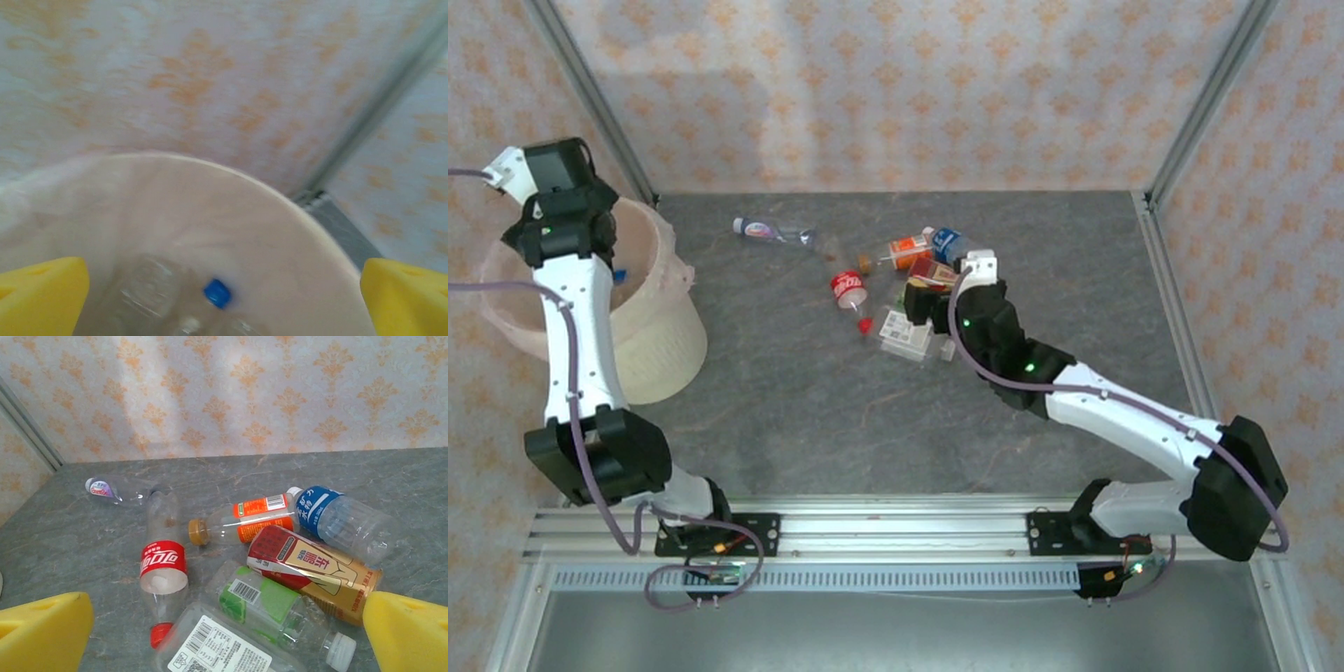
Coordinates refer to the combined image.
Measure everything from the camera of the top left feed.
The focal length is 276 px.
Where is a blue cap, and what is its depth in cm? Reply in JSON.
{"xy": [217, 293], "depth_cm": 29.7}
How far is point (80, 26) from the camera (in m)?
0.12
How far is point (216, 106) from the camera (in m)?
0.21
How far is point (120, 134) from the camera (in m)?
0.18
